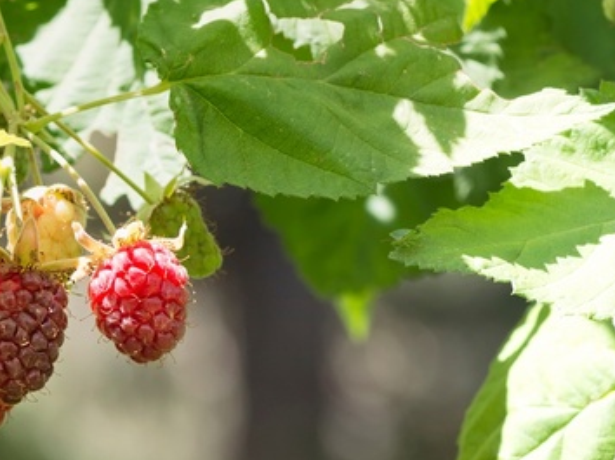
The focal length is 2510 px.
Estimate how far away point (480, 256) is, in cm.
54.6
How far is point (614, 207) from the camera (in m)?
0.56
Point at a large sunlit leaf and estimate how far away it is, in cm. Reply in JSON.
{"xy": [584, 457], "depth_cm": 58.5}
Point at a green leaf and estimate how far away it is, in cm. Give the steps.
Position in the image: (325, 75)
Endpoints: (143, 21), (598, 113)
Size in the image = √((598 - 143)² + (113 - 21)²) = 464 px
True size ≈ 10.2 cm
Distance = focal length · true size / size in the image = 2510 · 10.2 / 464 = 55.2 cm
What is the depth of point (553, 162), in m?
0.56
